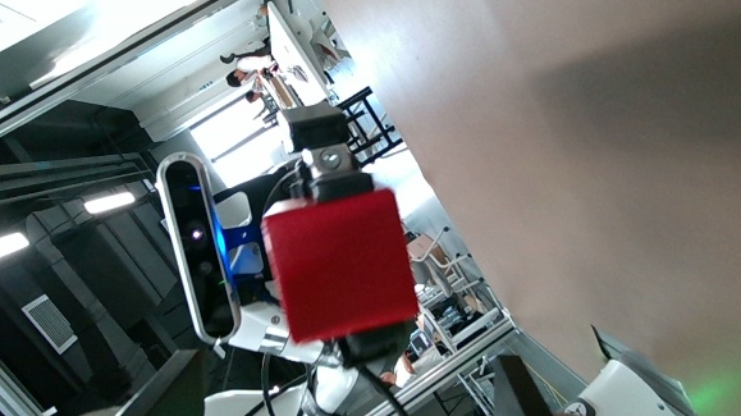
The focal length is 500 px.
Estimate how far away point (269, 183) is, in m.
0.379
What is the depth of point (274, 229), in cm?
26.2
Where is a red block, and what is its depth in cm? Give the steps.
Pixel: (339, 260)
Edges: (326, 202), (355, 332)
Apparent size = √((355 − 326)² + (332 − 202)²) = 133 px
Physical size ≈ 7.3 cm
Distance = focal length × physical size / apparent size = 500 × 7.3 / 133 = 27.4 cm
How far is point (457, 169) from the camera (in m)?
0.980
